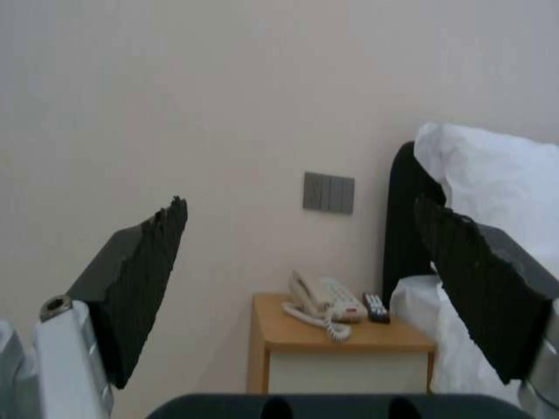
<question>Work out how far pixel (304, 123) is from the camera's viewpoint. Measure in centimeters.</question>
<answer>91 cm</answer>
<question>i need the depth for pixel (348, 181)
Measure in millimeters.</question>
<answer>942 mm</answer>
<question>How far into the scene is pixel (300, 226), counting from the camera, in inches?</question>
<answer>36 in</answer>
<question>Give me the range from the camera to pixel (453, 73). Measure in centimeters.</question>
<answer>101 cm</answer>
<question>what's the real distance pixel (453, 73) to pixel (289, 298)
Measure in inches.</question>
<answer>33 in</answer>
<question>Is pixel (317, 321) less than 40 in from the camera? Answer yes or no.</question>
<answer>yes</answer>
